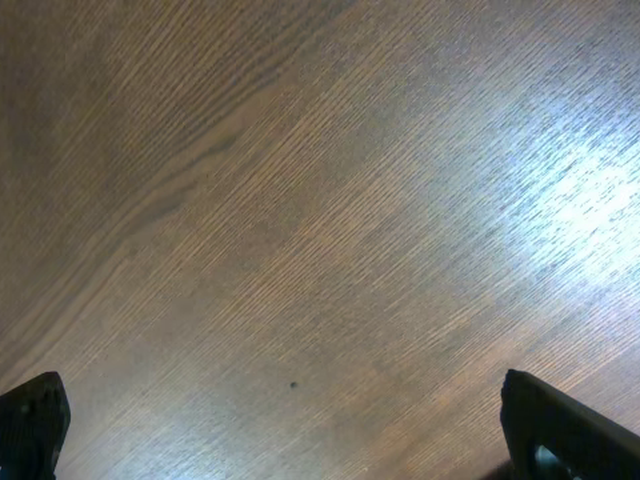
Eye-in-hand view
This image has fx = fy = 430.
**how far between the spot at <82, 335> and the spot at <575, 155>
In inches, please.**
roughly 13.1 in

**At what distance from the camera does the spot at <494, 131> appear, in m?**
Estimated at 0.256 m.

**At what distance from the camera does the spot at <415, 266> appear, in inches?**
It's about 11.1 in away.

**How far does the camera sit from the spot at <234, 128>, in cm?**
Estimated at 24.6 cm.

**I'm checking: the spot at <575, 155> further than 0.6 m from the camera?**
No.

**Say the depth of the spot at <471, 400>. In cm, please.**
Roughly 32.0 cm from the viewpoint.

